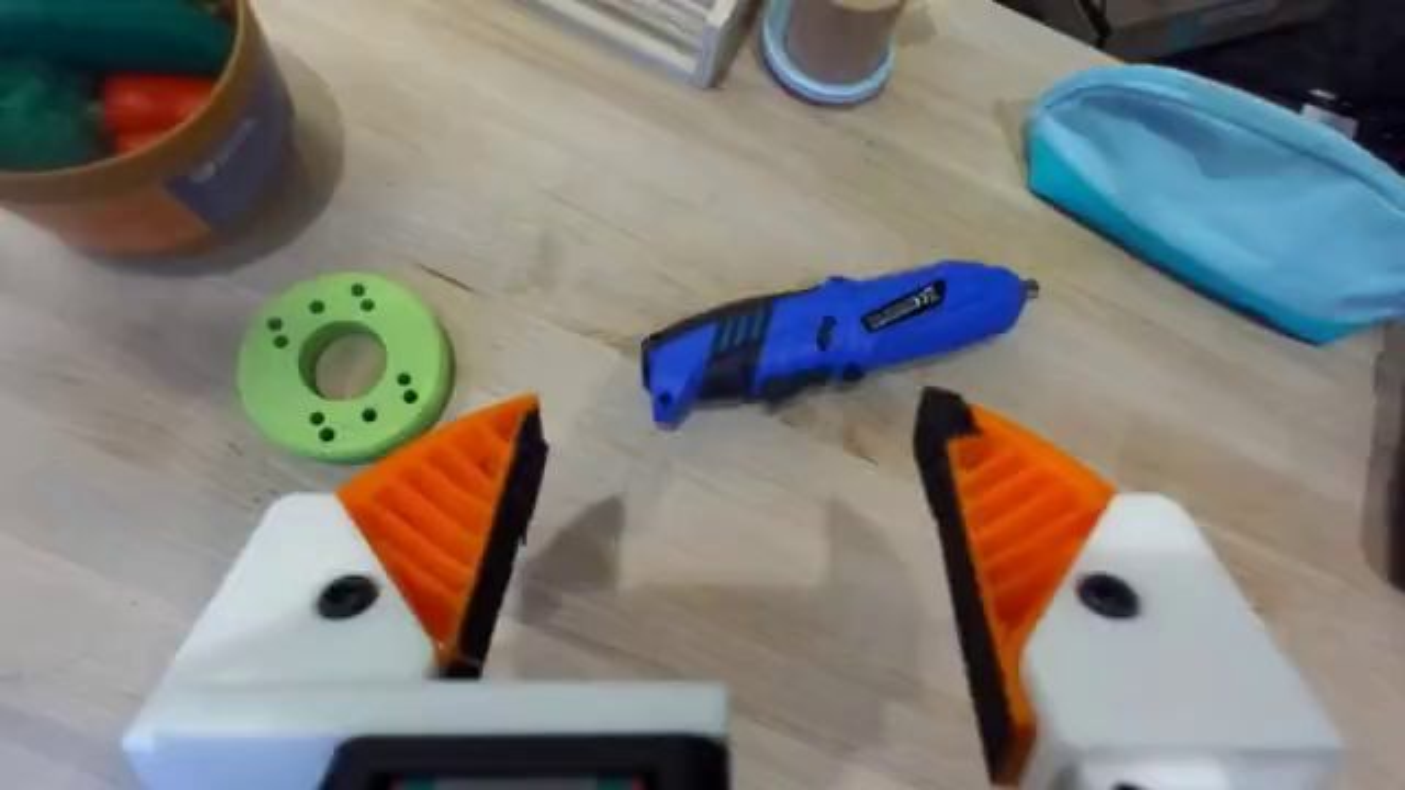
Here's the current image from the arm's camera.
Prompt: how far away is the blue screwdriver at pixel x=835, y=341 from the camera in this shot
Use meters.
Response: 0.380 meters

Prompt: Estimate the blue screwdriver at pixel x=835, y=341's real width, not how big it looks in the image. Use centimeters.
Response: 5.1 centimeters

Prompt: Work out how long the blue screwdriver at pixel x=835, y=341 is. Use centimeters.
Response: 20.7 centimeters

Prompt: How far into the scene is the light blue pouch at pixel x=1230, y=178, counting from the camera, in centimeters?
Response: 42.3 centimeters

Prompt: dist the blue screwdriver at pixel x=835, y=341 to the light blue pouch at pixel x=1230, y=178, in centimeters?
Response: 23.7 centimeters

